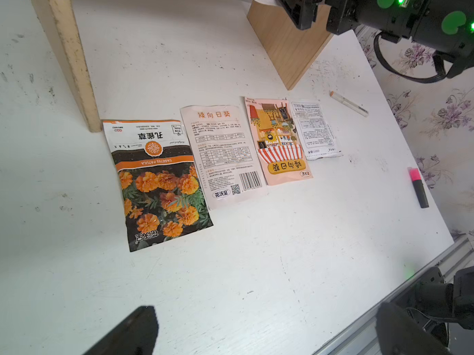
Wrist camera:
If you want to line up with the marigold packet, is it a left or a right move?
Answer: left
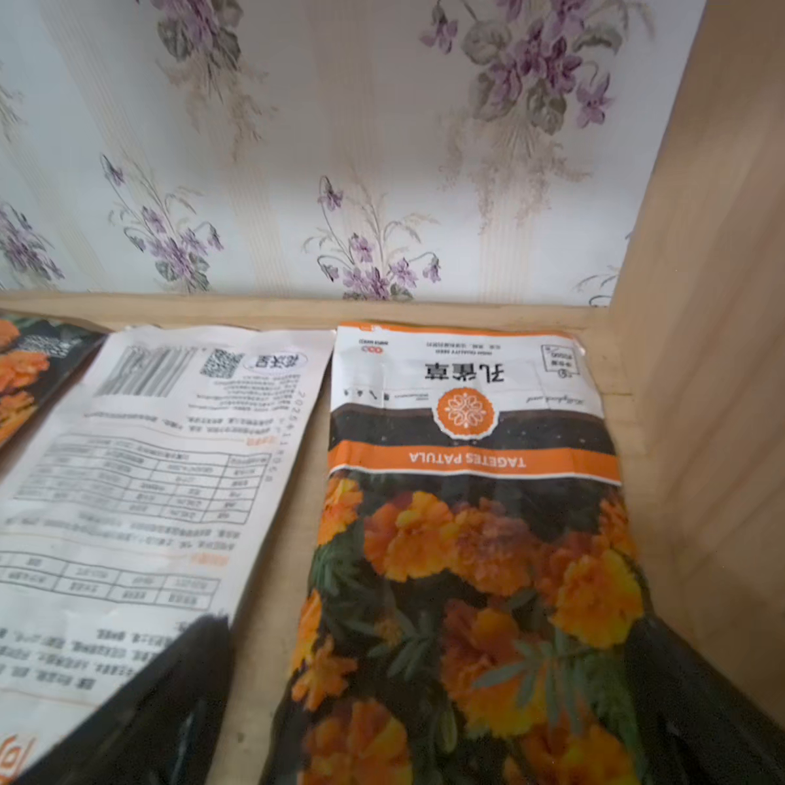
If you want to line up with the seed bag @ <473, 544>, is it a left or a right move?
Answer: right
